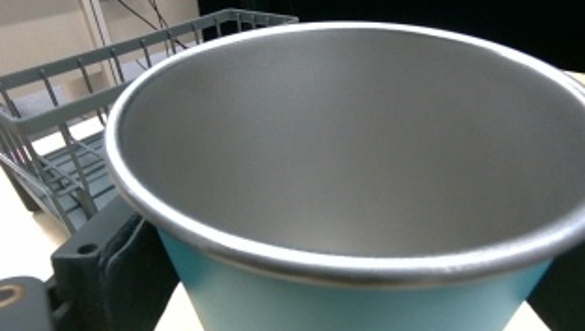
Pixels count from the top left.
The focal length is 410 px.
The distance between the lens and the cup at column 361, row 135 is 12 centimeters.
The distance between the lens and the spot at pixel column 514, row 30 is 94 centimeters.
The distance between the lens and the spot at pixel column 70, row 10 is 143 centimeters.
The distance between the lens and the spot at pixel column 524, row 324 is 20 centimeters.
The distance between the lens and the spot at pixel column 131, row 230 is 8 centimeters.
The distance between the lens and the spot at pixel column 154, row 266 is 8 centimeters.
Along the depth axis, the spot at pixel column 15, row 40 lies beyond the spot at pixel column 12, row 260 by 108 centimeters.
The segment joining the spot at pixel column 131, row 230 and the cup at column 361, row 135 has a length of 7 centimeters.
